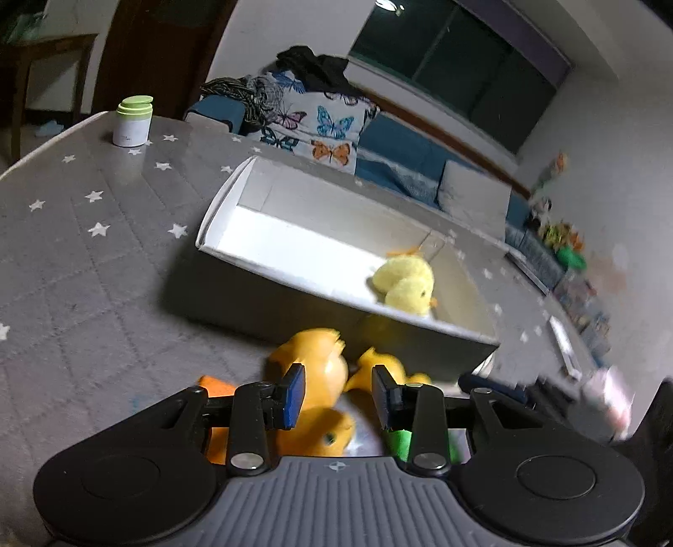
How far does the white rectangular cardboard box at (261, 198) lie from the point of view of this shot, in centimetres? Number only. 34.9
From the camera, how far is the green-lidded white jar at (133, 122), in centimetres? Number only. 33.5
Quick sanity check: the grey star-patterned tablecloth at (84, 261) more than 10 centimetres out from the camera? Yes.
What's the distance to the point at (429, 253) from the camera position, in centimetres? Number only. 41.6
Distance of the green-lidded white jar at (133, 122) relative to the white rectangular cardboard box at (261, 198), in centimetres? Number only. 25.9
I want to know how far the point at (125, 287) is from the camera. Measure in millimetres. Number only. 216
